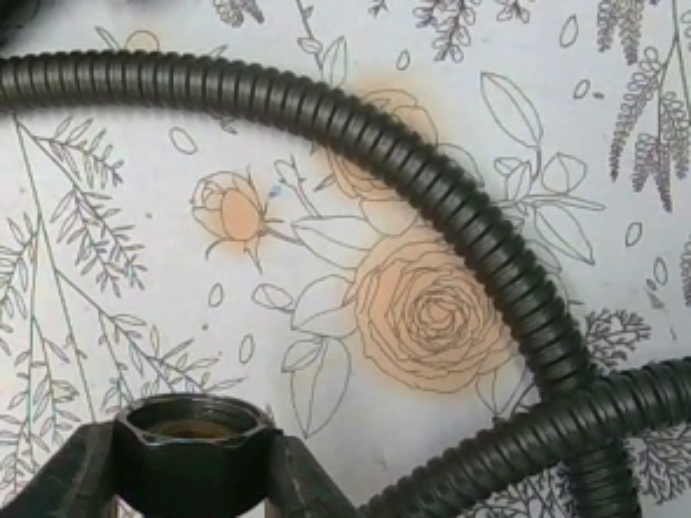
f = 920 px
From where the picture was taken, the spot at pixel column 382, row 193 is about 23 cm away.
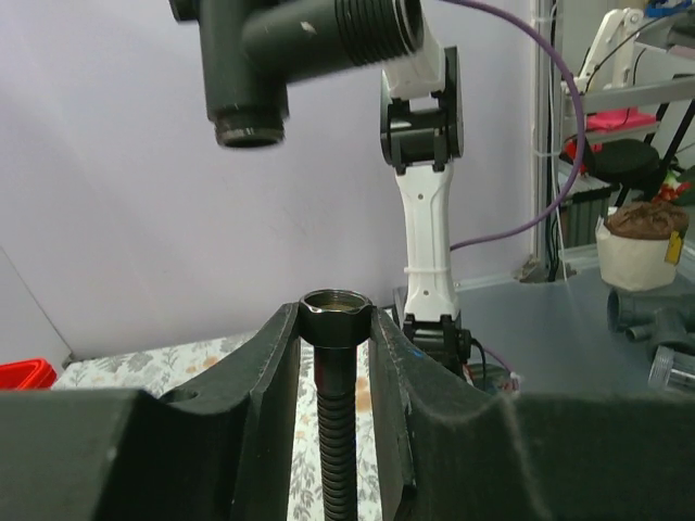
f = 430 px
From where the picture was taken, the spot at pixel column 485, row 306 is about 79 cm away.
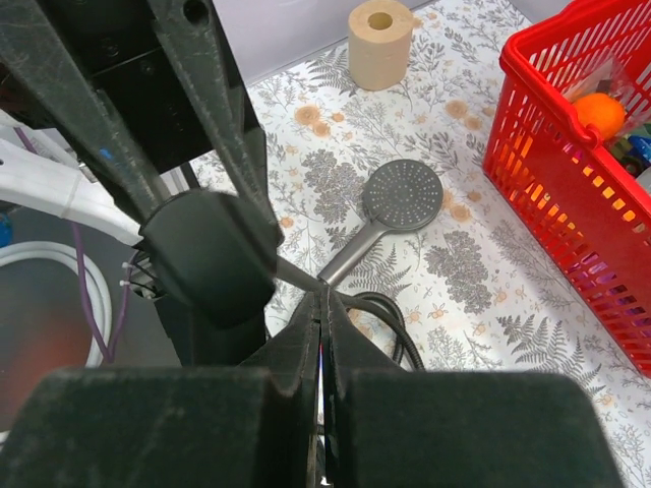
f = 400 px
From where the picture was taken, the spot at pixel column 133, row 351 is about 59 cm away.
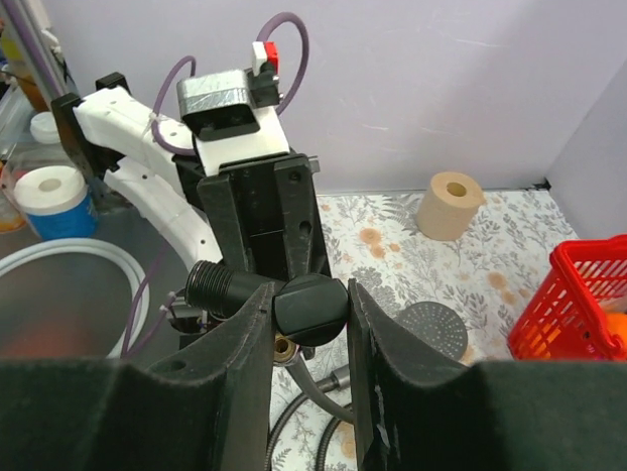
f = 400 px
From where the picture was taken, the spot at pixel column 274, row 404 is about 60 cm away.
